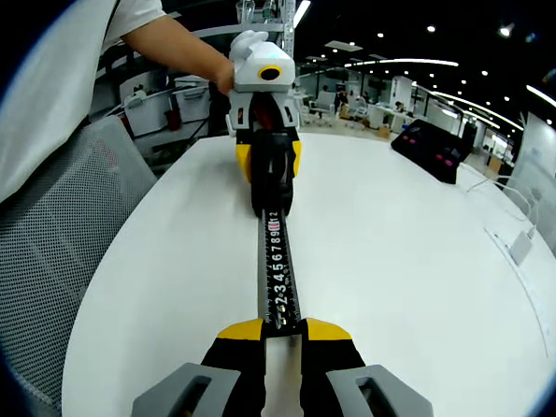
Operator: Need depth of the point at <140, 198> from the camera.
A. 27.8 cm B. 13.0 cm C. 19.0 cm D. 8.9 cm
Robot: A
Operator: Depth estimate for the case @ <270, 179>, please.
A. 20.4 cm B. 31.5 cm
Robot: A
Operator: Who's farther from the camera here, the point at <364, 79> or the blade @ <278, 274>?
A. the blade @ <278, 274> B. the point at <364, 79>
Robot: B
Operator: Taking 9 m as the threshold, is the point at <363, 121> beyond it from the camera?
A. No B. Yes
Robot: A
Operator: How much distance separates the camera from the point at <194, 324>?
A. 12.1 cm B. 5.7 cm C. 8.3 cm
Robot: A
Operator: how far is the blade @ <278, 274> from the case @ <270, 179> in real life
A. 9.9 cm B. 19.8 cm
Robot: A
